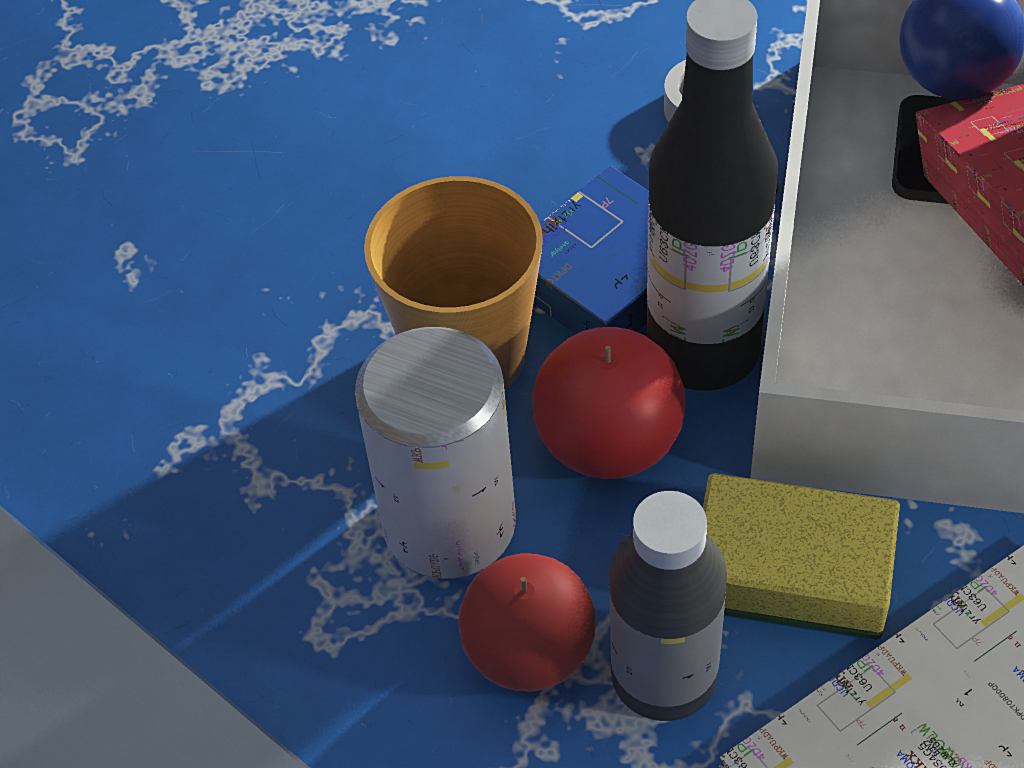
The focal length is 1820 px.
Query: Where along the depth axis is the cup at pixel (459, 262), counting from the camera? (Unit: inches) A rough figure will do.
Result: Approximately 37 inches.
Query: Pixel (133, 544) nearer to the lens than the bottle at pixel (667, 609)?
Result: No.
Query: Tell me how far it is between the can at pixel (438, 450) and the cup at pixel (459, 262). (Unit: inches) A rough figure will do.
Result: Approximately 7 inches.
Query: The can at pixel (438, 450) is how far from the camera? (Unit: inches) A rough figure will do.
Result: Approximately 31 inches.
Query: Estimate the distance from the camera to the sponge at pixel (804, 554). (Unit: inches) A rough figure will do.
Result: Approximately 33 inches.
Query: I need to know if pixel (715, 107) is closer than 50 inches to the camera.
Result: Yes.
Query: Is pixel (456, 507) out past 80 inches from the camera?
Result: No.
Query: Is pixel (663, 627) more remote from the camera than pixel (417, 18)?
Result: No.
